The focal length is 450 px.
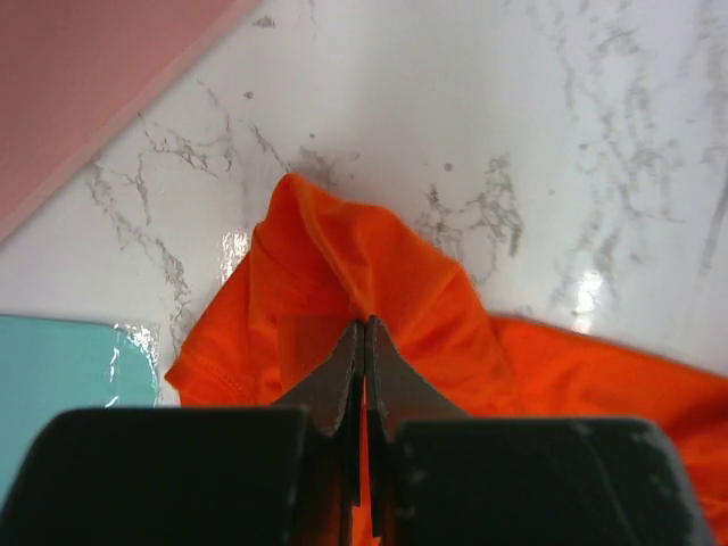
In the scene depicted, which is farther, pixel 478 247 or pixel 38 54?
pixel 478 247

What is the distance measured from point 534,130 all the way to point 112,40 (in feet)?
0.735

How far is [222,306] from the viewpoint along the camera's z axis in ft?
0.825

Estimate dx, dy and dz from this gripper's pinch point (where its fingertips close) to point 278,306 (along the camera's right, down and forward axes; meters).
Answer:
(-0.048, -0.001, 0.093)

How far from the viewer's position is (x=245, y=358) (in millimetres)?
254

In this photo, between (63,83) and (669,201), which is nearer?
(63,83)

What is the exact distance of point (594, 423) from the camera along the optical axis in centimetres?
3.3

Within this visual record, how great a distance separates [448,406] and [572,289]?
9.33 inches

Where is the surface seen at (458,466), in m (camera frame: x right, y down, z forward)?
(0.006, 0.013, 0.031)

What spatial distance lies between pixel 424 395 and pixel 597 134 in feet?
0.811

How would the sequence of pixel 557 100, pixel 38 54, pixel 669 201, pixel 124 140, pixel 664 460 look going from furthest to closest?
pixel 669 201
pixel 557 100
pixel 124 140
pixel 38 54
pixel 664 460

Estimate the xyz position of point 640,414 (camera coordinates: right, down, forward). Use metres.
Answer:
(0.182, 0.094, 0.297)

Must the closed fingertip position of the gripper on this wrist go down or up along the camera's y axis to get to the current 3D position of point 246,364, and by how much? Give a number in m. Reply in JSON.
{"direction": "down", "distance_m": 0.033}

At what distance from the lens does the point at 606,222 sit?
278 millimetres

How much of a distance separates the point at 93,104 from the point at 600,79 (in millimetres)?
273

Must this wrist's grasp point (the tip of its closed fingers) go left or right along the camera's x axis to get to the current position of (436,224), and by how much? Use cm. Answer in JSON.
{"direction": "right", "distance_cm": 4.1}

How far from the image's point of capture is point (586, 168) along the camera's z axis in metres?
0.270

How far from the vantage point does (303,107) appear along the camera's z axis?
244 mm

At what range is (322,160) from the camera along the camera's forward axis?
0.250 m

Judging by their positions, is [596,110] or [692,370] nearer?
[596,110]

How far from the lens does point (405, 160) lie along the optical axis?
0.256m

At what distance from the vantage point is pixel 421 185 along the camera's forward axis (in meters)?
0.260

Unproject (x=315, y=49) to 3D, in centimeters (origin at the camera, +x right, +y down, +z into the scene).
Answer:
(-3.0, -12.1, 23.9)

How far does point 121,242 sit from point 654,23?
1.087ft

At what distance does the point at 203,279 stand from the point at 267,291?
43 mm

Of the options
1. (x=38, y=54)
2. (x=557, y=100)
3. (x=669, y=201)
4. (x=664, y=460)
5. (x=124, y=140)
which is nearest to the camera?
(x=664, y=460)

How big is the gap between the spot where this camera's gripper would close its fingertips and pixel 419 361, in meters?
0.108
